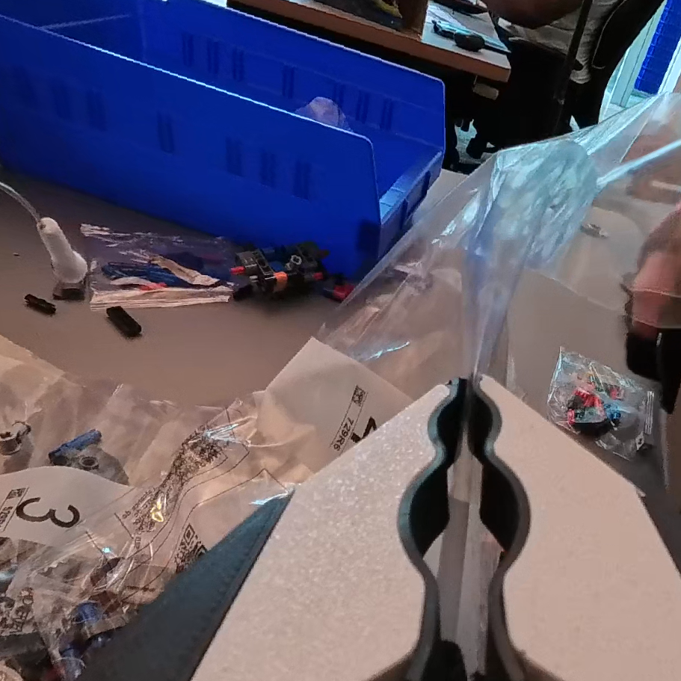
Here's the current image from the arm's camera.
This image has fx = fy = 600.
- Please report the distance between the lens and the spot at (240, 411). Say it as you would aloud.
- three hundred twenty-six millimetres
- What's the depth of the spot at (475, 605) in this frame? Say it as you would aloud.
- two hundred thirty-two millimetres
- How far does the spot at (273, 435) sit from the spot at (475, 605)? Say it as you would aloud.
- one hundred twenty-one millimetres
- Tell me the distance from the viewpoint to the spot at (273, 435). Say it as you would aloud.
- two hundred ninety millimetres
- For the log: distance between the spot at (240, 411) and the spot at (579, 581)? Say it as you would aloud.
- two hundred sixty-eight millimetres
